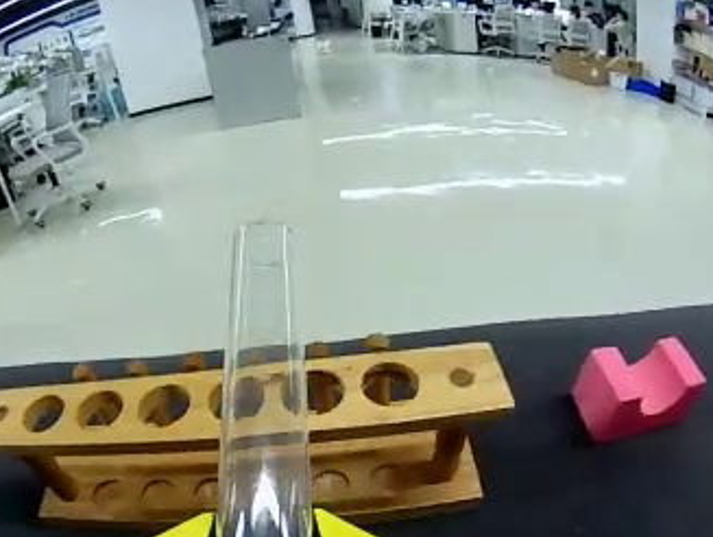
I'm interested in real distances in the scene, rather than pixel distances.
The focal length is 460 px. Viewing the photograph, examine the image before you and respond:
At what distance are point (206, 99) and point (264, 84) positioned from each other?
1423 mm

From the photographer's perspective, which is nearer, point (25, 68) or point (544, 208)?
point (544, 208)

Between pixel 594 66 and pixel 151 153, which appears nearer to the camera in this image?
pixel 151 153

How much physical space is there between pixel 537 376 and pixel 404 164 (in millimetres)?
2541

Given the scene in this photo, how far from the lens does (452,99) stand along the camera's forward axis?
3928 millimetres

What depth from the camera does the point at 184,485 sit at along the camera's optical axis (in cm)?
20.3

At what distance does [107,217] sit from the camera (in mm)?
2402

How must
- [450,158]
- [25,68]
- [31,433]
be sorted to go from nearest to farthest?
[31,433], [450,158], [25,68]

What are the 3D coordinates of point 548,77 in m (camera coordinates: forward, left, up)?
(5.025, -2.418, 2.415)

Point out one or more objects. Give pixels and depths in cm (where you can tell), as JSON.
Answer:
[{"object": "glass test tube", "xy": [262, 387]}, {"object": "wooden rack", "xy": [107, 413], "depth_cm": 16.8}]

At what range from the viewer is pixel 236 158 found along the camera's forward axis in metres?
2.968

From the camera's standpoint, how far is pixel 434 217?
7.167 feet

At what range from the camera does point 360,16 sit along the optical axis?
238.19 inches

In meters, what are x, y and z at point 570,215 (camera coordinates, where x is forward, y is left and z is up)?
(2.229, -1.120, 0.314)

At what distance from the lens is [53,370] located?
29.0cm

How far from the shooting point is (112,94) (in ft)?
14.474

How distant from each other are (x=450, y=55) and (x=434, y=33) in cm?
47.7

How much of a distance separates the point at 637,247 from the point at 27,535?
242.5 cm
